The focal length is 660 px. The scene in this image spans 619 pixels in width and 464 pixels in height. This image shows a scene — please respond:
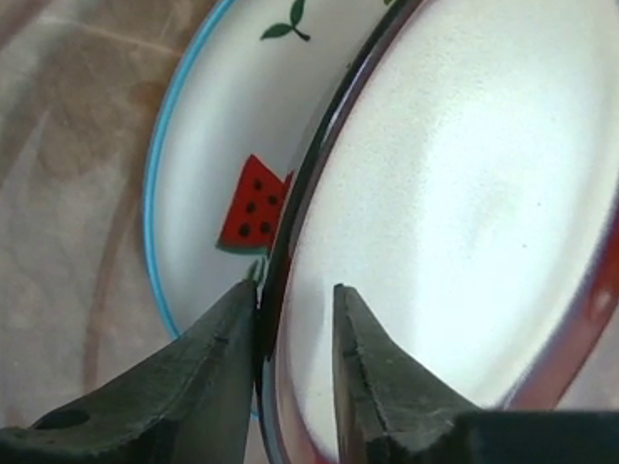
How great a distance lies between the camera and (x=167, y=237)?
203 millimetres

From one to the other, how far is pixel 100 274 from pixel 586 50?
0.18 meters

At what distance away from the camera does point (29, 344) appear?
217 millimetres

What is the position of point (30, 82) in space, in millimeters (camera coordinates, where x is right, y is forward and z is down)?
(-79, 184, -42)

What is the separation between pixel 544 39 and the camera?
0.20 meters

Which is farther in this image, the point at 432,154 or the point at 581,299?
the point at 581,299

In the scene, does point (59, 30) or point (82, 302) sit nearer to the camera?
point (59, 30)

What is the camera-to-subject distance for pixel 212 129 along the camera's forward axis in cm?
19.7

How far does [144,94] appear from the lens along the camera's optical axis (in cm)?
19.8

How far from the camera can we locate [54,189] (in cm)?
19.9

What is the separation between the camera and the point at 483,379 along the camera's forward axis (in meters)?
0.26

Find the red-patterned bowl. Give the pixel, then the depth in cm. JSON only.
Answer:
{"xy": [488, 172], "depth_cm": 21.9}

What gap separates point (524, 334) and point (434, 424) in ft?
0.69

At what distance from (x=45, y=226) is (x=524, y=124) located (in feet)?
0.52

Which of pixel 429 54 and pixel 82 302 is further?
pixel 82 302

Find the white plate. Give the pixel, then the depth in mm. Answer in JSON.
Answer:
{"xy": [254, 72], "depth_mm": 195}

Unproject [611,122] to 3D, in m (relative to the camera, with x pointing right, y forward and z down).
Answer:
(0.112, 0.241, -0.041)

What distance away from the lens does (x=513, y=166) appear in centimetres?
22.4

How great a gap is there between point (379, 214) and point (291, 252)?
0.06 meters
